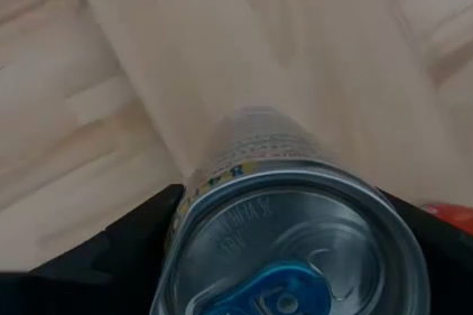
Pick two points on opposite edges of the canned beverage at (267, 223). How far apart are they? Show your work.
Physical span ≈ 4.7 cm
Edge pixels: (173, 223), (404, 223)
Span in pixels = 404 − 173 = 231 px
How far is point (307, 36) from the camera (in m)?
0.253
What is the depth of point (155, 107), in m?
0.233
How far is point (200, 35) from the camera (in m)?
0.237
